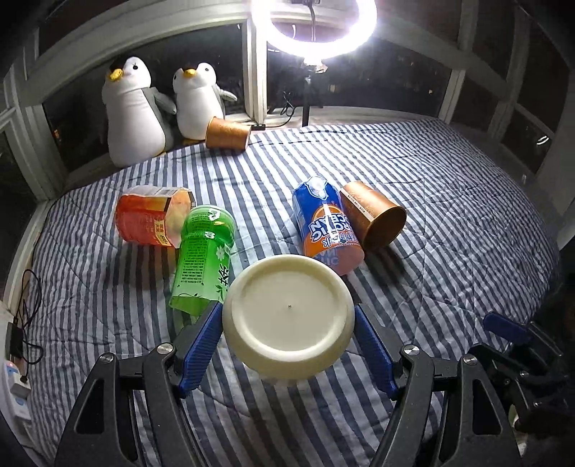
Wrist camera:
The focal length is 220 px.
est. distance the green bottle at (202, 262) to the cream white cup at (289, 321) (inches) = 5.4
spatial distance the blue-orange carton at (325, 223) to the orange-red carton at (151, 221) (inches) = 8.2
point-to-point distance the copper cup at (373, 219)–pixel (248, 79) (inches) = 20.4
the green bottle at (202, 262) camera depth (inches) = 8.2
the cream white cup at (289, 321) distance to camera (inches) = 4.1
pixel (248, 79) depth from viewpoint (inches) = 18.5
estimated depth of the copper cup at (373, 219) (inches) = 9.7
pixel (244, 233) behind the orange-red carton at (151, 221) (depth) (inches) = 2.9
